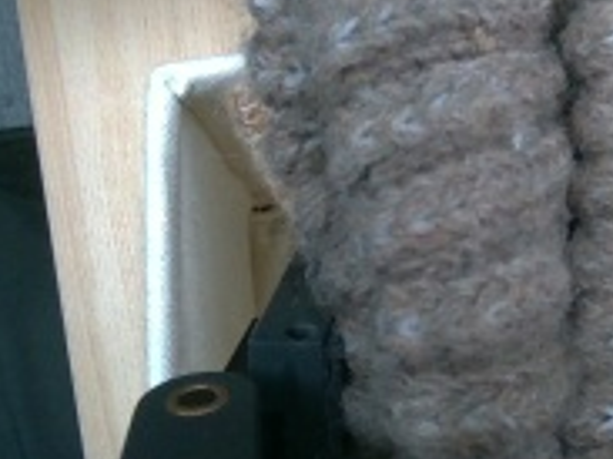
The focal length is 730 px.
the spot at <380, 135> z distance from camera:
72 millimetres.
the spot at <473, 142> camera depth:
71 millimetres.
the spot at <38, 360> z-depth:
277 millimetres.
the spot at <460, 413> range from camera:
70 millimetres.
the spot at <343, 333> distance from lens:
78 millimetres.
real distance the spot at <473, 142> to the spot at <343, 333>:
24 millimetres.
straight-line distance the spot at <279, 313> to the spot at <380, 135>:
23 millimetres.
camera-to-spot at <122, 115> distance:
238 millimetres.
